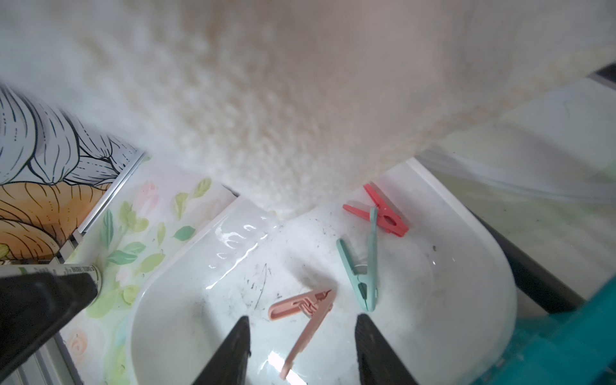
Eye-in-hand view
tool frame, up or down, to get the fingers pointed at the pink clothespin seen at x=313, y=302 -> down
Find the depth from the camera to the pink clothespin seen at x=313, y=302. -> approx. 18.9 centimeters
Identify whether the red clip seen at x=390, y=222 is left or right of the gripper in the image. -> right
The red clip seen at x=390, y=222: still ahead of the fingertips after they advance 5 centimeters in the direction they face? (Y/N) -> Y
